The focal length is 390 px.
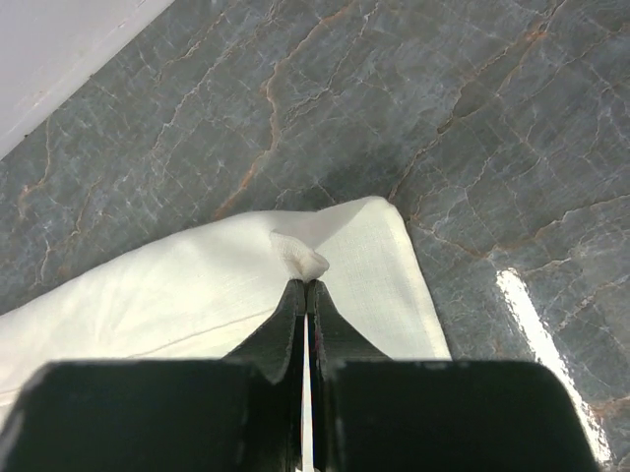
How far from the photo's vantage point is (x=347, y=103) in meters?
0.255

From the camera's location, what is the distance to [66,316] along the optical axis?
338 millimetres

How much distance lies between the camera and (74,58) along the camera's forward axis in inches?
12.86

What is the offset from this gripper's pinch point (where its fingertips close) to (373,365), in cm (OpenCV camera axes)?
(0.7, -0.9, -11.4)

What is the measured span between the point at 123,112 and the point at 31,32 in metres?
0.080

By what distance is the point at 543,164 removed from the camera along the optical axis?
0.705 ft

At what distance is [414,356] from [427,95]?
164mm

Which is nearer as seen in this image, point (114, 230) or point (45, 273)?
point (114, 230)

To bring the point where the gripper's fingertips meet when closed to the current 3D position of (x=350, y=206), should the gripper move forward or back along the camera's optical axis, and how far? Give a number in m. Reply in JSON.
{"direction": "forward", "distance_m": 0.108}

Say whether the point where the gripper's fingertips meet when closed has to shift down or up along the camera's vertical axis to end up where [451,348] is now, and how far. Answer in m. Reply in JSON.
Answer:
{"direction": "down", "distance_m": 0.049}

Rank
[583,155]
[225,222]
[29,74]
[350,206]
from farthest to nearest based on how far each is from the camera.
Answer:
[29,74] → [225,222] → [350,206] → [583,155]

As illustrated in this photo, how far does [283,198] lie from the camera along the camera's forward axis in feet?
0.909

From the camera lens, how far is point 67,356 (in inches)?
13.22

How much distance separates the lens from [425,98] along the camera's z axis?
236mm

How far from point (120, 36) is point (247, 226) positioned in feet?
0.667

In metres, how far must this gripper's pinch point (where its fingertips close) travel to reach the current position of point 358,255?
0.110

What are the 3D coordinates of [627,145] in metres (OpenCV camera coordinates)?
(0.165, -0.048, 0.200)

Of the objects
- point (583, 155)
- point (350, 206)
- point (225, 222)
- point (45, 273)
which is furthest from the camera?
point (45, 273)

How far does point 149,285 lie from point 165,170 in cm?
9.4

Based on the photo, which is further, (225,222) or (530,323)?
(225,222)

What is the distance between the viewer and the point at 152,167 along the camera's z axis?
0.320m

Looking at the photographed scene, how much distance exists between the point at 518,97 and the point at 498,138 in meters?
0.024

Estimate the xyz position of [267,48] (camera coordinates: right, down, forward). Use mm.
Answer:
(-33, -135, 274)

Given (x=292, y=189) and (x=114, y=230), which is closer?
(x=292, y=189)

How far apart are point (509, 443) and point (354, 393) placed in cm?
1.3

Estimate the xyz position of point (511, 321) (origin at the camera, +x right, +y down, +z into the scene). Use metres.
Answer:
(0.117, 0.050, 0.226)

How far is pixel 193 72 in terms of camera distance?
0.298 metres
